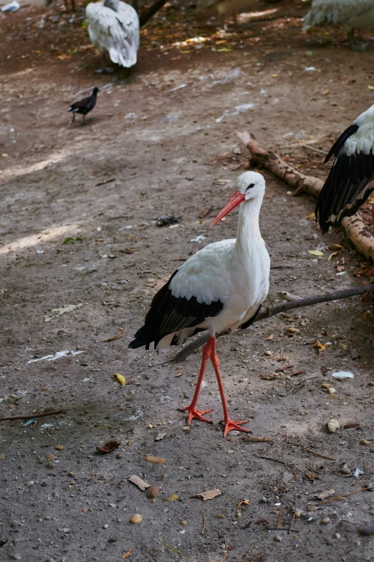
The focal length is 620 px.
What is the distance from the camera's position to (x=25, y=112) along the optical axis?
10.7m

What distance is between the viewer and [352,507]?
325 centimetres

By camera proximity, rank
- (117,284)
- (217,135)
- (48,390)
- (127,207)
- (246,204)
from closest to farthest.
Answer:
1. (246,204)
2. (48,390)
3. (117,284)
4. (127,207)
5. (217,135)

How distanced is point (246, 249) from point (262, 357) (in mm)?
1293

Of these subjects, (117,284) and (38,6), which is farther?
(38,6)

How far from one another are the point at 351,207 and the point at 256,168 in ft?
7.72

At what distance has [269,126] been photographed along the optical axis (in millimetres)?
8539

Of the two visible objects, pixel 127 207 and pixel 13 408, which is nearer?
pixel 13 408

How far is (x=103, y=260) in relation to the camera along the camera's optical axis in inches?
240

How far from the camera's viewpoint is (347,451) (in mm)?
3666

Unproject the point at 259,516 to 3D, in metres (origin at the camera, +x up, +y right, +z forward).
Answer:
(-1.25, 0.38, 3.30)

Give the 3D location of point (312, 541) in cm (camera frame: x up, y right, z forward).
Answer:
(-130, 63, 311)

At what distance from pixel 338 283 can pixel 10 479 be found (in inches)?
121

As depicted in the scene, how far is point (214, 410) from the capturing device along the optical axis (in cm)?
421

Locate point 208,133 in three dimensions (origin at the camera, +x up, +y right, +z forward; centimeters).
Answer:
(205, 30, 862)

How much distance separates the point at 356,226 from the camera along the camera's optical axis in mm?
5676

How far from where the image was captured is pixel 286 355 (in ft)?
15.1

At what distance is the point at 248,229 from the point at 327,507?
5.20 ft

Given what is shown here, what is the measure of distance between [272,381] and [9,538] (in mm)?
2011

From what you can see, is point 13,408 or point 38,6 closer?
point 13,408

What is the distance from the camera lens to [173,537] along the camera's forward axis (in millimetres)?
3211

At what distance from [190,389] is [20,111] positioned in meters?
7.94

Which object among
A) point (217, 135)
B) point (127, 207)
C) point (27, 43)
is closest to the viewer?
point (127, 207)
